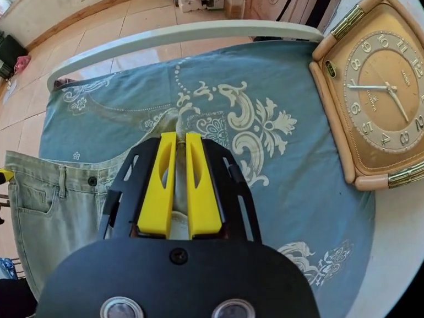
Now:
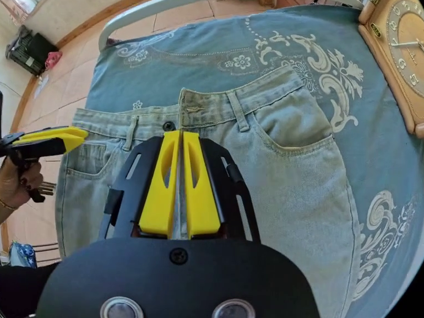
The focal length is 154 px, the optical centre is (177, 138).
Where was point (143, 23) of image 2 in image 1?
[110, 33]
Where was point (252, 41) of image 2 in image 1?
[175, 96]
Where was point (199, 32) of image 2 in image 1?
[130, 83]
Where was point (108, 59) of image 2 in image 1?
[56, 103]
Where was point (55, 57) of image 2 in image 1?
[24, 62]
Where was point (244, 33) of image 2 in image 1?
[171, 85]
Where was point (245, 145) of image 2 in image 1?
hidden
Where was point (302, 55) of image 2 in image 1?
[222, 111]
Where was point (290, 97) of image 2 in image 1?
hidden
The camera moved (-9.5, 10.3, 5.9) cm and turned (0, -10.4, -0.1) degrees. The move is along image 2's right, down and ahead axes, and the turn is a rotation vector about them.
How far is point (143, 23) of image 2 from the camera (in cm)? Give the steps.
Match in image 1: (110, 33)
Lens distortion: too large to triangulate
Depth by eye ≈ 124.0 cm
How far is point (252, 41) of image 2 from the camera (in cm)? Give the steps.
Match in image 1: (175, 96)
Lens distortion: too large to triangulate
Depth by eye ≈ 24.7 cm
